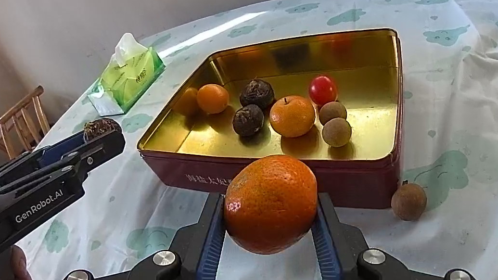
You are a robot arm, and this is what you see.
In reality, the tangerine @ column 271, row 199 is 0.035 m wide.
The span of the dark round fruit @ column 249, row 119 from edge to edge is 0.033 m.
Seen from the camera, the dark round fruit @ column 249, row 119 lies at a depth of 0.294 m.
